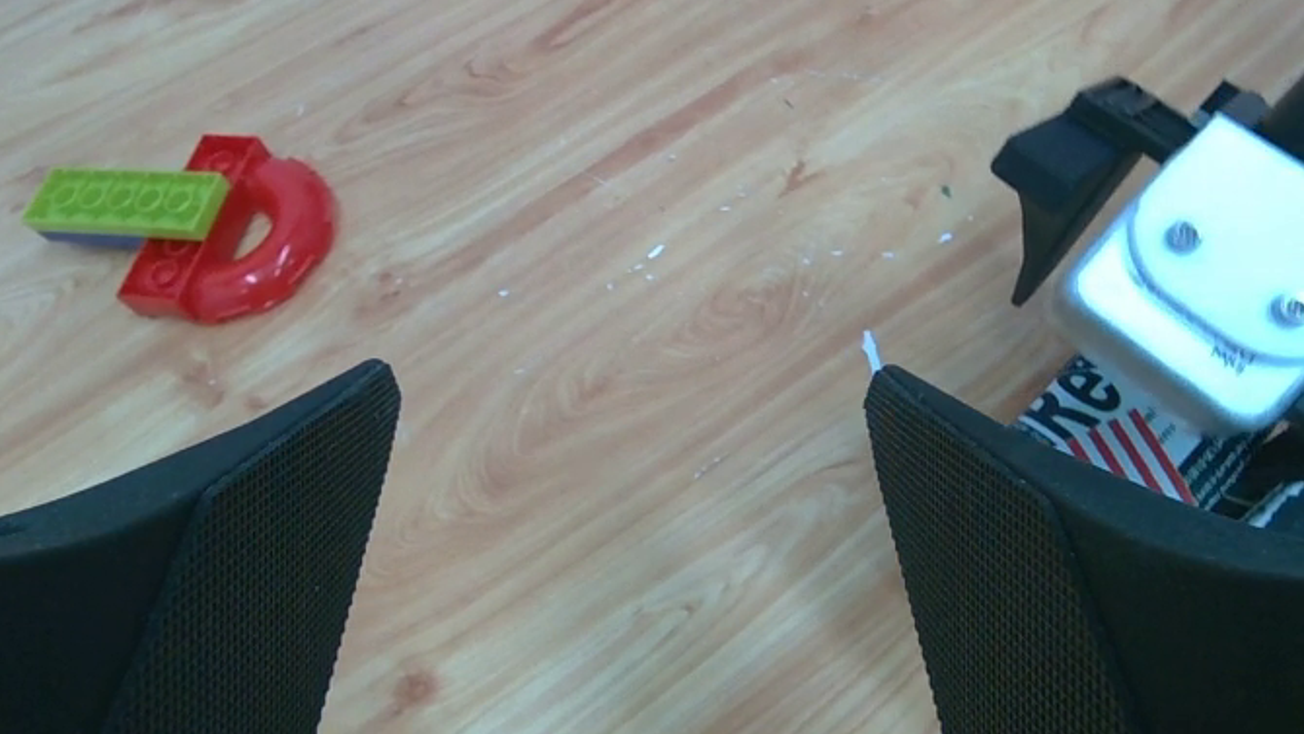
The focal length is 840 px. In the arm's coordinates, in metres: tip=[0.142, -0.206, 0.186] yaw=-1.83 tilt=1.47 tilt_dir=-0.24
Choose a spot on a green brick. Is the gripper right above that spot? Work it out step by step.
Green brick: pixel (158, 205)
Going straight down, the gripper lands at: (688, 612)
Gap right in the picture ≈ -0.240 m
Gap up in the picture ≈ 0.171 m
Picture right, in the arm's axes = (cos(yaw), sin(yaw)) = (cos(-1.83), sin(-1.83)) = (-0.256, -0.967)
Picture up, in the arm's axes = (-sin(yaw), cos(yaw)) = (0.967, -0.256)
Move = gap right × picture right + gap up × picture up = -0.240 × (-0.256, -0.967) + 0.171 × (0.967, -0.256) = (0.227, 0.188) m
New position = tip + move = (0.142, -0.206) + (0.227, 0.188) = (0.369, -0.018) m
Distance to move = √(0.227² + 0.188²) = 0.295 m
Lined up (within 0.02 m)? 0.295 ≥ 0.02, so no
